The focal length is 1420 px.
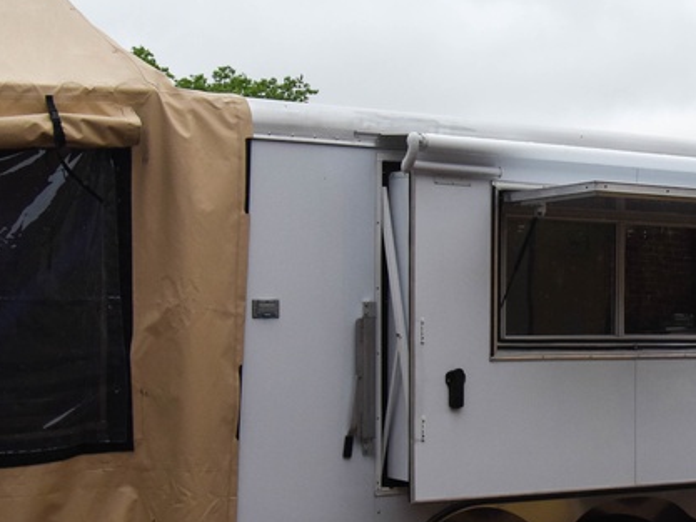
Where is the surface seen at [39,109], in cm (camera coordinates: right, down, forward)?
(-125, -61, 579)

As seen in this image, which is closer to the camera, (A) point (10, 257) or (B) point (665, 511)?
(A) point (10, 257)

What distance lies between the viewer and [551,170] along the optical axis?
22.7ft

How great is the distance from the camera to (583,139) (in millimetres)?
7372

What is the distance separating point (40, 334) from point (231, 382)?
825 mm

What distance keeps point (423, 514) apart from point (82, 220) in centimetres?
214

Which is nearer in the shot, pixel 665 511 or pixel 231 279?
pixel 231 279

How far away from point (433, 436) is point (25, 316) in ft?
6.30

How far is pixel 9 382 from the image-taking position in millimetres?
5786

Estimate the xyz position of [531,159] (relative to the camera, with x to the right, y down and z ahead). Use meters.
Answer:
(0.87, -0.48, 6.81)

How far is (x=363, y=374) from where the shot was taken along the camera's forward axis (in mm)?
6560

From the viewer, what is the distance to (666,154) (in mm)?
7609

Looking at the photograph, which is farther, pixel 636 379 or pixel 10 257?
pixel 636 379

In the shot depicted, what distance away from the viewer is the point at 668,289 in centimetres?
752

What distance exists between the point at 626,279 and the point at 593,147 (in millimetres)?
700

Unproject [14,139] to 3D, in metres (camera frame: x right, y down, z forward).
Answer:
(-1.33, -0.48, 5.71)

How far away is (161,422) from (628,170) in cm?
266

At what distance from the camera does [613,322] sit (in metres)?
7.31

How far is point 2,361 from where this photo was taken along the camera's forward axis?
5.78 metres

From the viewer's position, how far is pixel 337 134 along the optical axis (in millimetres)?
6569

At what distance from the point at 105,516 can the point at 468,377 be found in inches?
71.5
